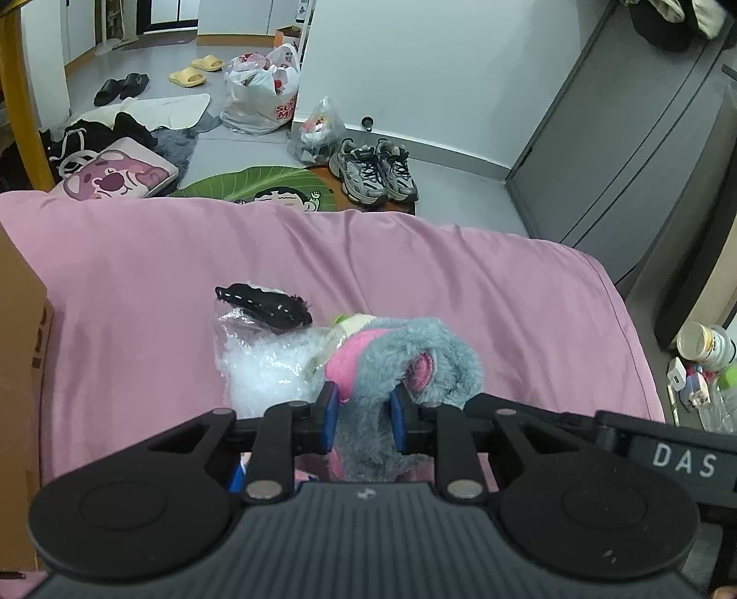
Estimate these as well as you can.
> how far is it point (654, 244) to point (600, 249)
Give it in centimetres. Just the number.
62.1
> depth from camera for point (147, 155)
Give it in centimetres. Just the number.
78.3
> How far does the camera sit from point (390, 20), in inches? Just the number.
31.0
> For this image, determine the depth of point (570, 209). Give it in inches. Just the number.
38.2
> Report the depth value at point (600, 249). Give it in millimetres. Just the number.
849
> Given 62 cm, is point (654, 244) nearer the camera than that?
yes
